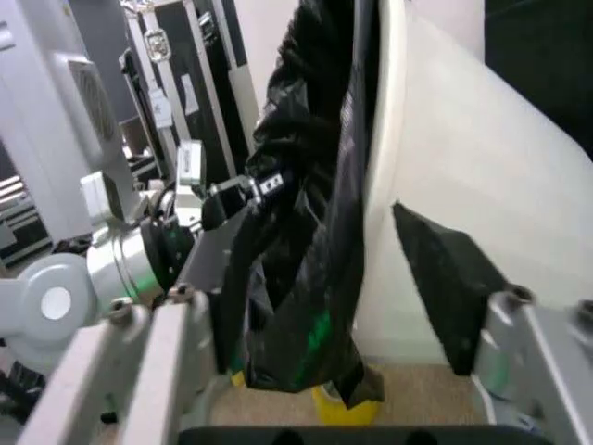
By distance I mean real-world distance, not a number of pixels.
The direct distance between point <233, 111> and point <503, 47> works out to 1.11 m.
The distance from the camera to point <29, 22> is 1.18 m.
The vector from point <24, 116> to point <71, 165> has a length of 0.21 m.
Between point <505, 45> and point <29, 22>, the distance is 1.60 m.
Point <71, 165> appears at a camera distance of 1.33 m.
Looking at point <503, 47> and point <233, 111>, what sits nearer the lens is point <503, 47>.
The camera sees point <241, 157> at a depth of 1.33 m.
